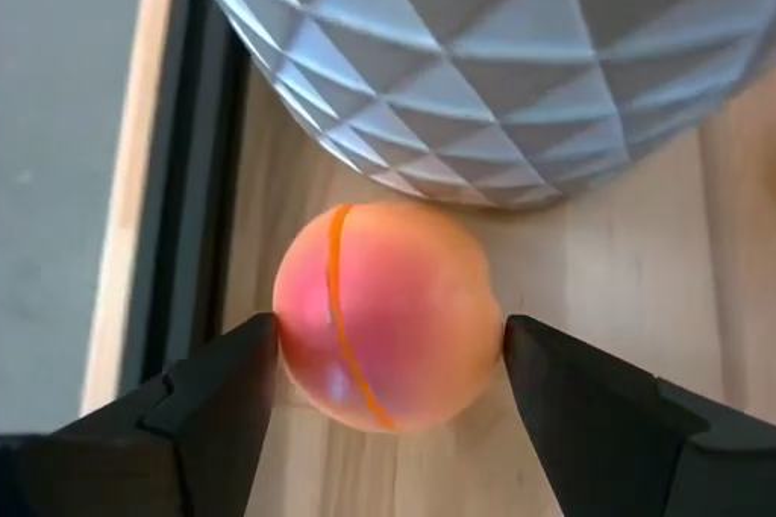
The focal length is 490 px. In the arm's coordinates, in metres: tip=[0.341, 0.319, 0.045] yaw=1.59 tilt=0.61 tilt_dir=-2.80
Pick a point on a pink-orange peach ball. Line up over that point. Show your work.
Pink-orange peach ball: at (385, 332)
Where the gripper would land: (393, 334)
Gap right in the image ≈ 0.000 m
Gap up in the image ≈ 0.000 m
Image right, in the arm's axes = (cos(yaw), sin(yaw)) = (cos(1.59), sin(1.59)) = (-0.019, 1.000)
Image up, in the arm's axes = (-sin(yaw), cos(yaw)) = (-1.000, -0.019)
Move = gap right × image right + gap up × image up = 0.000 × (-0.019, 1.000) + 0.000 × (-1.000, -0.019) = (0.000, 0.000) m
Goal = tip + move = (0.341, 0.319) + (0.000, 0.000) = (0.341, 0.319) m
Distance to move = √(0.000² + 0.000²) = 0.000 m
Lined up to begin with (within 0.02 m)? 0.000 < 0.02, so yes
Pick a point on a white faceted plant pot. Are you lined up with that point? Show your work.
White faceted plant pot: at (526, 78)
Where the gripper would land: (393, 334)
Gap right in the image ≈ 0.025 m
Gap up in the image ≈ 0.029 m
Image right, in the arm's axes = (cos(yaw), sin(yaw)) = (cos(1.59), sin(1.59)) = (-0.019, 1.000)
Image up, in the arm's axes = (-sin(yaw), cos(yaw)) = (-1.000, -0.019)
Move = gap right × image right + gap up × image up = 0.025 × (-0.019, 1.000) + 0.029 × (-1.000, -0.019) = (-0.029, 0.024) m
Goal = tip + move = (0.341, 0.319) + (-0.029, 0.024) = (0.312, 0.343) m
Distance to move = √((-0.029)² + 0.024²) = 0.038 m
Lined up (within 0.02 m)? 0.038 ≥ 0.02, so no
